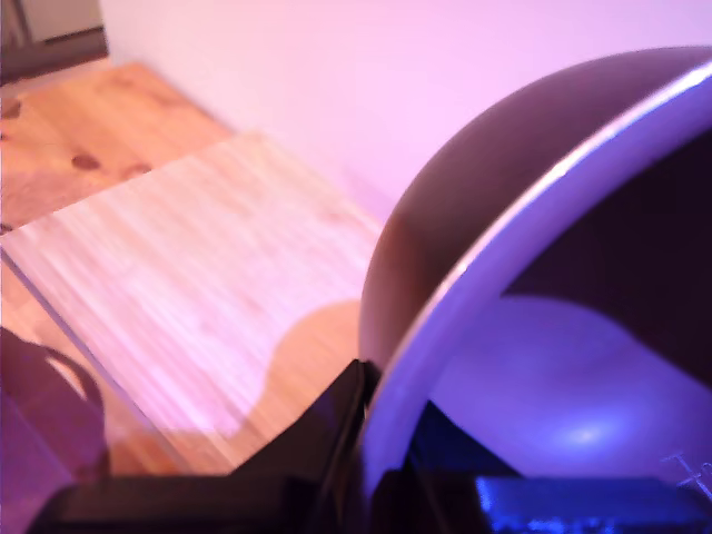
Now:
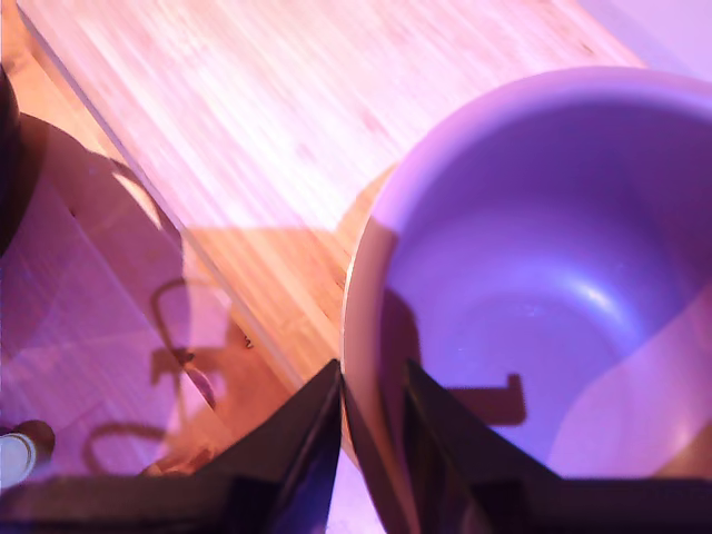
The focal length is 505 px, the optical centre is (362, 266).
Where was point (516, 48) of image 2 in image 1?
[348, 252]
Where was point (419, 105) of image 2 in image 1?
[286, 291]
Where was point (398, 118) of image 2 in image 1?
[272, 301]
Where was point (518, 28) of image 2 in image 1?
[349, 240]
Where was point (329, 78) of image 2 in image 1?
[224, 278]
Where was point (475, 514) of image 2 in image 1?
on the gripper
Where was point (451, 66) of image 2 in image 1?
[305, 266]
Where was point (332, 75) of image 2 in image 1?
[225, 276]
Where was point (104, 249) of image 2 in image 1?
[33, 420]
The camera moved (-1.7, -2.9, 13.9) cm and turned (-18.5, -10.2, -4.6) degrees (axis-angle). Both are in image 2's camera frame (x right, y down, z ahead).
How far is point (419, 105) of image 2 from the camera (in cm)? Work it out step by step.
In image 1: (286, 291)
Lens distortion: small
Without the rotation = (286, 291) rotated by (18.5, 10.2, 4.6) degrees = (381, 122)
Parallax in x = 381 - 419 = -38 px
Pixels from centre = 381 - 362 = 19 px
Depth = (focal length * move right - pixels from centre * move ahead) / parallax = (505 * (-1.7) - 19 * 13.9) / (-38) = (-858.5 - 264.1) / (-38) = -1122.6 / (-38) = 29.5 cm
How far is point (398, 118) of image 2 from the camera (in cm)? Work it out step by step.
In image 1: (272, 301)
Lens distortion: small
Without the rotation = (272, 301) rotated by (18.5, 10.2, 4.6) degrees = (366, 132)
Parallax in x = 366 - 398 = -32 px
Pixels from centre = 366 - 362 = 4 px
Depth = (focal length * move right - pixels from centre * move ahead) / parallax = (505 * (-1.7) - 4 * 13.9) / (-32) = (-858.5 - 55.6) / (-32) = -914.1 / (-32) = 28.6 cm
